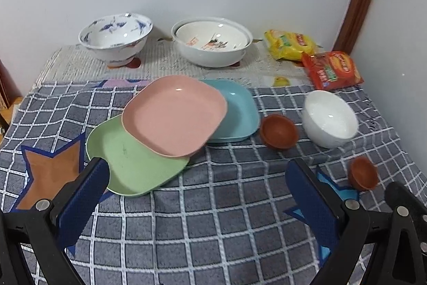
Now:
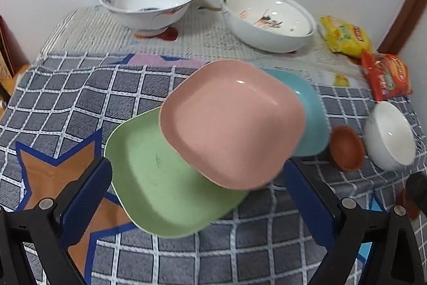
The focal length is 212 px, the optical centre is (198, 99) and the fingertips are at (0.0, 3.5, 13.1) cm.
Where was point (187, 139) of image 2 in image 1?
[144, 132]
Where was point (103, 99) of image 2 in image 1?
[85, 113]
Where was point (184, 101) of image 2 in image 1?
[140, 107]
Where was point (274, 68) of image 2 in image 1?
[215, 79]
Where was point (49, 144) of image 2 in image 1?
[47, 143]
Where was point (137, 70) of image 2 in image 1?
[109, 90]
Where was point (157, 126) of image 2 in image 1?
[122, 125]
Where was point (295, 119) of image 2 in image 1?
[219, 109]
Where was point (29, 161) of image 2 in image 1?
[31, 157]
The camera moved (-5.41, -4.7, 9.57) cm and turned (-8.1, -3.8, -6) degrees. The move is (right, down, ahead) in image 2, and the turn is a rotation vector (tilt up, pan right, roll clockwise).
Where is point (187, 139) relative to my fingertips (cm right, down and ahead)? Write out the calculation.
Same point in image 1: (144, 132)
Lens distortion: small
Corrected for the turn = (144, 132) rotated by (8.1, 3.8, 6) degrees = (158, 97)
Parallax in y = 97 − 139 = -42 px
Pixels from centre = 97 − 99 = -2 px
Depth = (focal length × move down − pixels from centre × move ahead) / parallax = (212 × (-4.7) − (-2) × 9.57) / (-42) = (-996.4 − (-19.14)) / (-42) = -977.26 / (-42) = 23.3 cm
Right of the camera = (x − centre x) × depth / focal length = (187 − 198) × 23.3 / 212 = -1.2 cm
Down from the camera = (y − centre y) × depth / focal length = (139 − 99) × 23.3 / 212 = 4.4 cm
Offset = (right, down, depth) − fingertips = (-1.2, 4.4, 23.3) − (0.0, 3.5, 13.1) = (-1.2, 0.9, 10.2) cm
Between the fingers? no
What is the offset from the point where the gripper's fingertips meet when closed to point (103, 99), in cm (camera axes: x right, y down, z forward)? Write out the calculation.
Same point in image 1: (85, 113)
Lens distortion: large, but it has little effect on this depth
Corrected for the turn = (85, 113) rotated by (8.1, 3.8, 6) degrees = (103, 72)
Parallax in y = 72 − 99 = -27 px
Pixels from centre = 72 − 99 = -27 px
Depth = (focal length × move down − pixels from centre × move ahead) / parallax = (212 × (-4.7) − (-27) × 9.57) / (-27) = (-996.4 − (-258.39)) / (-27) = -738.01 / (-27) = 27.3 cm
Right of the camera ≈ -13.1 cm
Down from the camera ≈ 0.1 cm
Offset = (right, down, depth) − fingertips = (-13.1, 0.1, 27.3) − (0.0, 3.5, 13.1) = (-13.1, -3.4, 14.2) cm
Between the fingers? no
